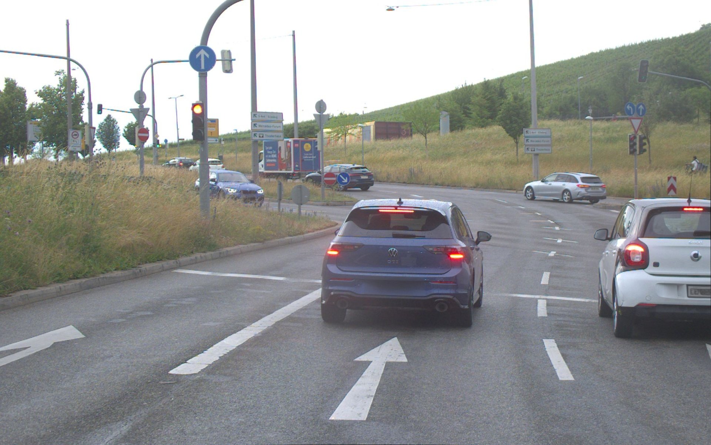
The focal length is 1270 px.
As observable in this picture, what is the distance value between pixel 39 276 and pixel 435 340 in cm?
644

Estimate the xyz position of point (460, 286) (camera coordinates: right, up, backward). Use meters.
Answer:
(1.18, -0.74, -13.96)

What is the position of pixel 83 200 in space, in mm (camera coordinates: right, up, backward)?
(-4286, 273, -20129)

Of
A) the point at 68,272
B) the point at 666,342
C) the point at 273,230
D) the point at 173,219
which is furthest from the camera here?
the point at 273,230

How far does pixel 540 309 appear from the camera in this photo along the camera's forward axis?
17305 millimetres

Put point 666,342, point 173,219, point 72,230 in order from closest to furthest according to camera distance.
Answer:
point 666,342 < point 72,230 < point 173,219

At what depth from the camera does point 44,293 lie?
650 inches

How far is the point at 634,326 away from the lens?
13.5m

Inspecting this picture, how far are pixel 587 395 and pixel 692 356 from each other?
295cm

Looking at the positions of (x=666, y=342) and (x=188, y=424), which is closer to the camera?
(x=188, y=424)

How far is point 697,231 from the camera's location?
13351 mm

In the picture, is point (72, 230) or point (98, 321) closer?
point (98, 321)

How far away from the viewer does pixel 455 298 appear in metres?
14.0

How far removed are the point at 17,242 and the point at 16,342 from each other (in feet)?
16.0

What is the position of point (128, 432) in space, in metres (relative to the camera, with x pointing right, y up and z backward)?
(-1.43, -1.35, -8.06)

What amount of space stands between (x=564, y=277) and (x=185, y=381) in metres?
14.2

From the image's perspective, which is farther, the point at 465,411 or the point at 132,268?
the point at 132,268

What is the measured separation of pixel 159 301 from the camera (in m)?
17.0

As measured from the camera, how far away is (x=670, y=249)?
44.0ft

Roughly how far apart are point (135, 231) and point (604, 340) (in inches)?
393

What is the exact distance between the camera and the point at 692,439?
8.10 meters

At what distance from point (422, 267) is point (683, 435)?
236 inches

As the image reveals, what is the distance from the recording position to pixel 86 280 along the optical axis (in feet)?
61.0
